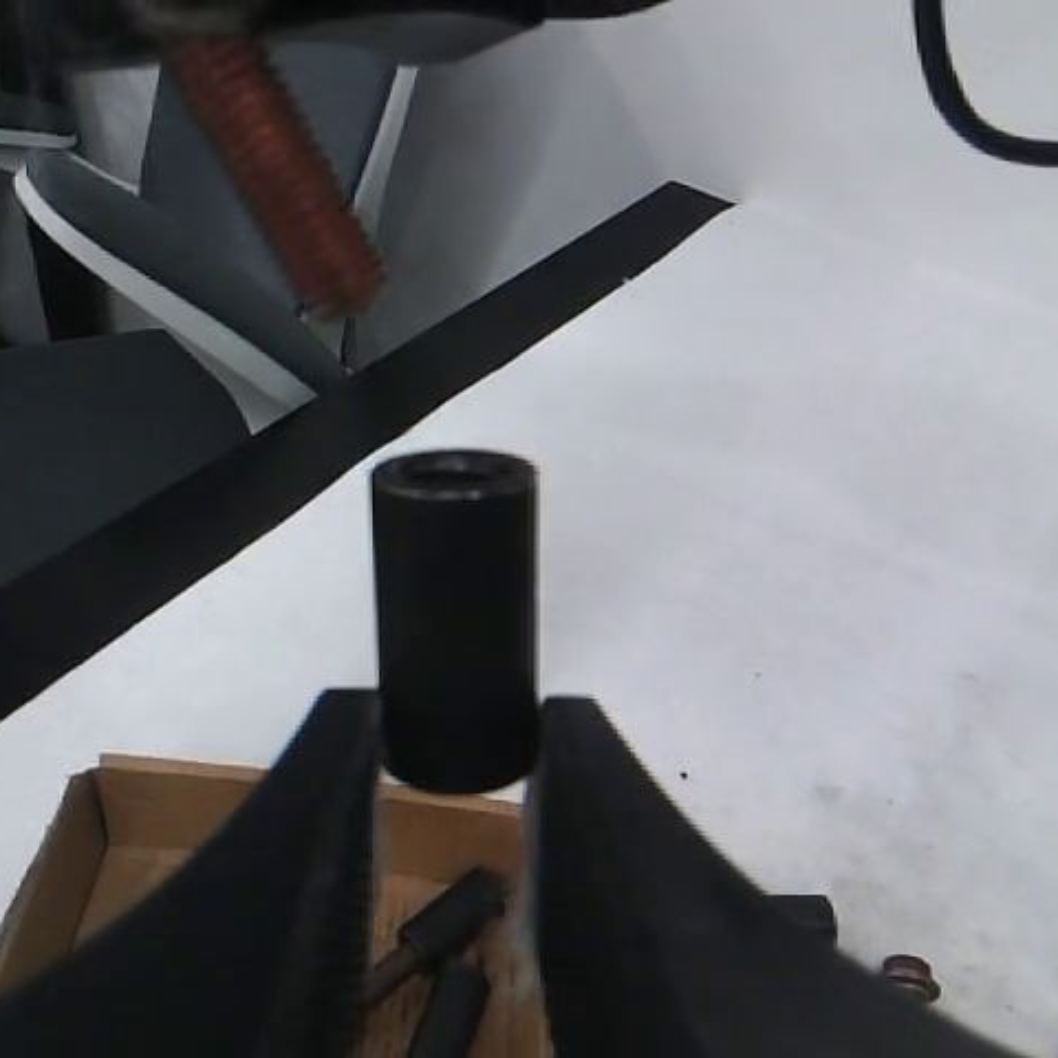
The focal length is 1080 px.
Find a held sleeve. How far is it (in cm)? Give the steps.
Location: (457, 598)
Edge pixels: (454, 450), (454, 794)
Span in the image = 794 - 450 = 344 px
True span ≈ 3.7 cm
Distance from the camera = focal length · true span / span in the image = 1080 · 3.7 / 344 = 11.6 cm
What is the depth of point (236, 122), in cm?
9.3
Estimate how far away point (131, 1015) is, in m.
0.061
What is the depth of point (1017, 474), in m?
0.563
